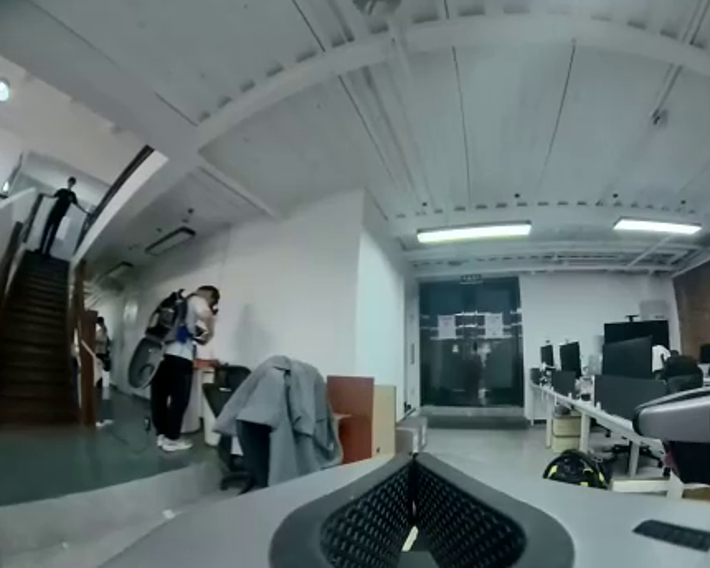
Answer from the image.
**depth of the point at (415, 443)
Use m.**
2.31 metres or so.

**depth of the point at (372, 189)
Use m.**
2.64 metres or so.

**depth of the point at (255, 383)
Use m.**
0.70 metres or so.

